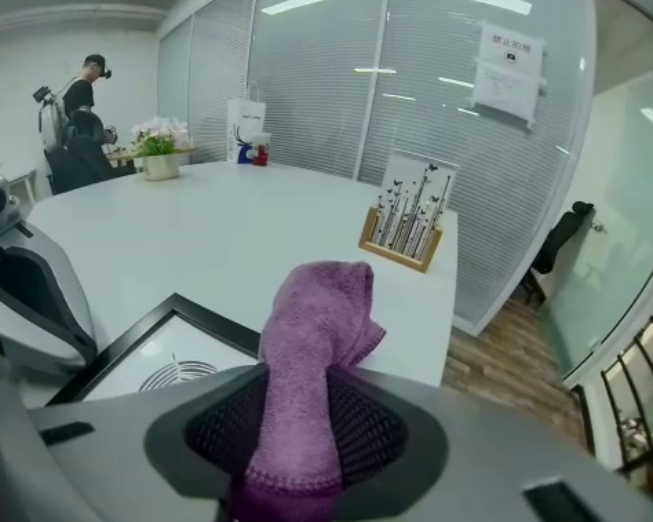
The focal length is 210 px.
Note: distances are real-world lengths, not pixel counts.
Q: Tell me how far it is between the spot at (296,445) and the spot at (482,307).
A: 1.596 m
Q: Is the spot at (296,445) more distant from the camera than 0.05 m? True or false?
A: true
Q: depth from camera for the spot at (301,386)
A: 0.090 m
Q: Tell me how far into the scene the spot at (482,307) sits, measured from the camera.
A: 1.237 m
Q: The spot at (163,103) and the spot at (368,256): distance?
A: 3.694 m
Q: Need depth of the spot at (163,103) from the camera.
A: 2.019 m
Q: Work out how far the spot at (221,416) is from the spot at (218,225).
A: 0.290 m
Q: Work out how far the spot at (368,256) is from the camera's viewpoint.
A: 0.288 m
